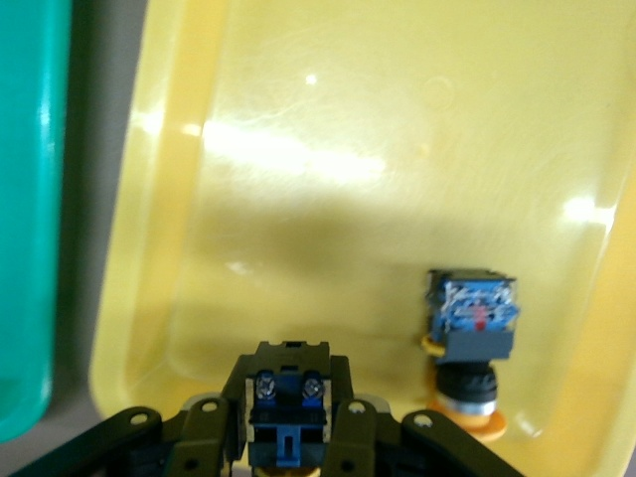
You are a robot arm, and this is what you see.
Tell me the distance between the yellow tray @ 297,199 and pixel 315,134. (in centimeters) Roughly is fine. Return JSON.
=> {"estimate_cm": 3}
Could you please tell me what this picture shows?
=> It shows a black gripper holding a blue and black component over a yellow tray, with a similar component lying in the tray.
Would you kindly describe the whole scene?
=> A shiny yellow tray fills most of the view, with part of a green tray or bin to its left on a grey surface. At the bottom, black gripper fingers hold a blue and black component. Another blue and black part with a silver ring and an orange-yellow end lies toward the lower right of the yellow tray.
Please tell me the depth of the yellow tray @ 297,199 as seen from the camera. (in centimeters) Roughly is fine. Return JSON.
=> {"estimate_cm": 19}
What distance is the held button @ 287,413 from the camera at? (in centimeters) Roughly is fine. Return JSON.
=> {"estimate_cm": 12}
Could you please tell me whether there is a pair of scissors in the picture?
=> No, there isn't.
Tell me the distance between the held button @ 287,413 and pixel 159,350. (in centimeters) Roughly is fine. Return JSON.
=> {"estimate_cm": 10}
